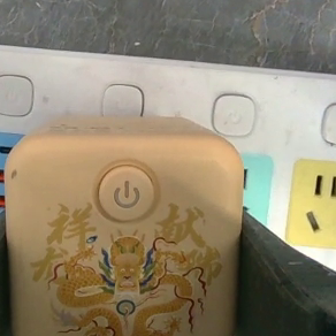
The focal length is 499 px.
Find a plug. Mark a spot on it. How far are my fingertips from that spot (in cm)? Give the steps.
Where the fingertips would meet: pixel (125, 218), depth ~ 14.9 cm
Plug: pixel (123, 235), depth ~ 11.2 cm
Ahead = object depth - fingertip depth = 11.2 - 14.9 = -3.7 cm
Right of the fingertips ~ 0.0 cm
Down from the fingertips ~ -0.1 cm
Distance = sqrt(ahead**2 + right**2 + down**2) = sqrt((-3.7)**2 + 0.0**2 + (-0.1)**2) = 3.7 cm
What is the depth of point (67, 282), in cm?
11.3
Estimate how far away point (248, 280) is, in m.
0.11
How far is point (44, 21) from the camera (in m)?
0.21
